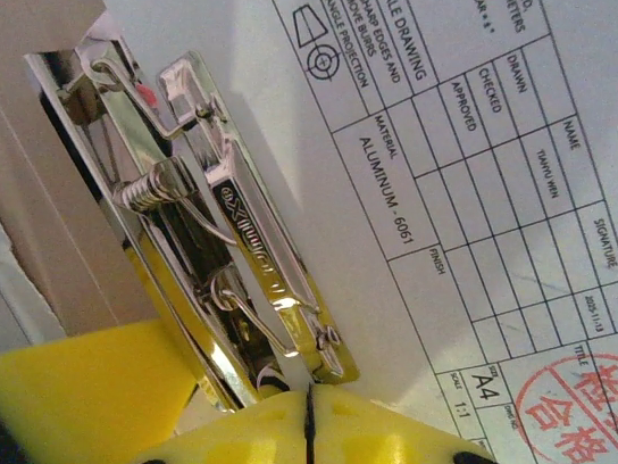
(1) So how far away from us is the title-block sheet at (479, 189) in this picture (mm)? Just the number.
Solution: 70
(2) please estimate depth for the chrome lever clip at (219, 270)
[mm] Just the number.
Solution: 86
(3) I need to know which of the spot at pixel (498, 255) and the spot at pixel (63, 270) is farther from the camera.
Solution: spot at pixel (63, 270)
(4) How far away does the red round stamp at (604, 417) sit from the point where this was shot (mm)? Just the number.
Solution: 75
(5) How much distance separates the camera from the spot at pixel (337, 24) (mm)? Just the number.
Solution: 68
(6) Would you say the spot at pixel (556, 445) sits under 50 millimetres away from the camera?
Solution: no
